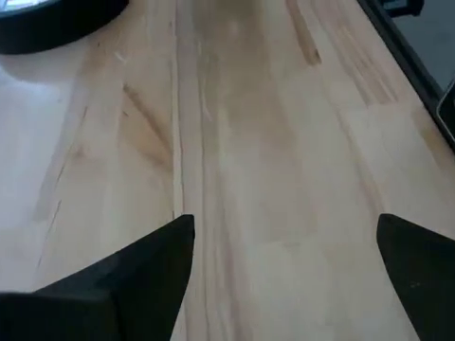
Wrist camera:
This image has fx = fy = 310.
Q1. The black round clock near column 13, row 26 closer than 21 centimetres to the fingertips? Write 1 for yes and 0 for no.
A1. 0

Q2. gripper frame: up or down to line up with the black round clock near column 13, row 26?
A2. up

